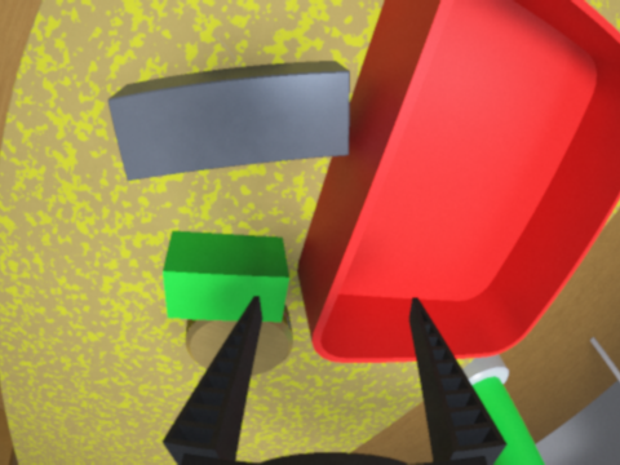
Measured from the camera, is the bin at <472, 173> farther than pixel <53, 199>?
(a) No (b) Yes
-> b
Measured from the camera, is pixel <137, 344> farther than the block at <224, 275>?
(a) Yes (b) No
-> a
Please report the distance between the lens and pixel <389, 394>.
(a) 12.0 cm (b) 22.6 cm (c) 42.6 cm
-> c
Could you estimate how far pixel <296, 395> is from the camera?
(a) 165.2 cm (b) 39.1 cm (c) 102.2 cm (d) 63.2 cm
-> b
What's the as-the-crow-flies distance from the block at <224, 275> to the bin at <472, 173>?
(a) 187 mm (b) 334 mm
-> a
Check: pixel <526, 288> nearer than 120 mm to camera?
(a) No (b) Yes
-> a
